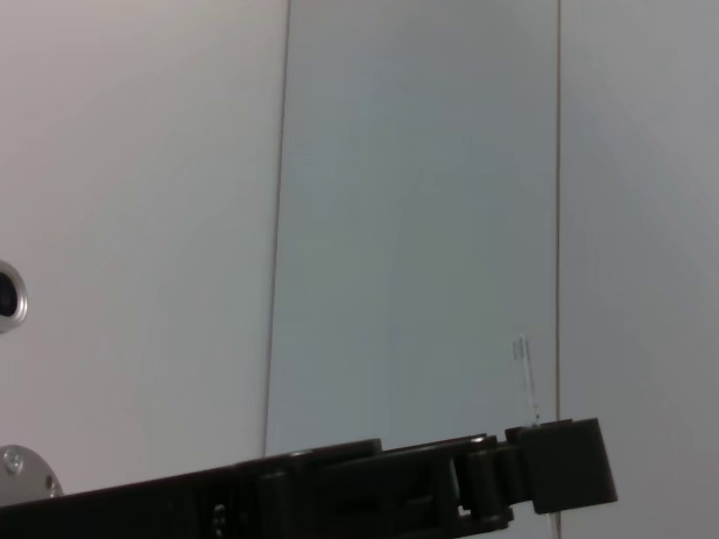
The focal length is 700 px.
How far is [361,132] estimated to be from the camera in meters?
0.744

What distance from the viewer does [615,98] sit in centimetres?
51.1

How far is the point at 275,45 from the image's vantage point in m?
0.876

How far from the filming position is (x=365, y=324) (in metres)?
0.701

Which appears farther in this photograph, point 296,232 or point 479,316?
point 296,232

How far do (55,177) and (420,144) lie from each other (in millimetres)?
367

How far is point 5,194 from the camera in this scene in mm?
694

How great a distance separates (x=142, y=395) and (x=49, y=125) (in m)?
0.293

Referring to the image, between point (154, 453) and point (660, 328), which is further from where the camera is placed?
point (154, 453)

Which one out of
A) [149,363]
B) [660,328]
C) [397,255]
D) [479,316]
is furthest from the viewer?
[149,363]

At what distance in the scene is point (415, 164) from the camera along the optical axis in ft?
2.202

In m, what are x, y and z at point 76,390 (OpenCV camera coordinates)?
(-0.286, 0.123, 0.723)

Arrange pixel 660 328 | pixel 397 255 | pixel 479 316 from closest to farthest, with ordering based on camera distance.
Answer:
pixel 660 328
pixel 479 316
pixel 397 255

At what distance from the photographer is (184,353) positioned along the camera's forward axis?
2.573 ft

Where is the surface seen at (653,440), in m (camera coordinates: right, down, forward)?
(0.189, 0.110, 0.456)

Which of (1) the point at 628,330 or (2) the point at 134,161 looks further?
(2) the point at 134,161

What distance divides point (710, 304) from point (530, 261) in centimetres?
14.3

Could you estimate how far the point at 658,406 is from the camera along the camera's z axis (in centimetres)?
45.6

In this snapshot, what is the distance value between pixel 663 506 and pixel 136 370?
52.9 cm

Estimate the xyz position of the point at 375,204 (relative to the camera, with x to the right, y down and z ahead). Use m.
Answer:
(0.017, -0.066, 0.712)

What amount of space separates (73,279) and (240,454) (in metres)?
0.268

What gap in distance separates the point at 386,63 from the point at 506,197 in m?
0.232

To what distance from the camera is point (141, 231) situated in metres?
0.765
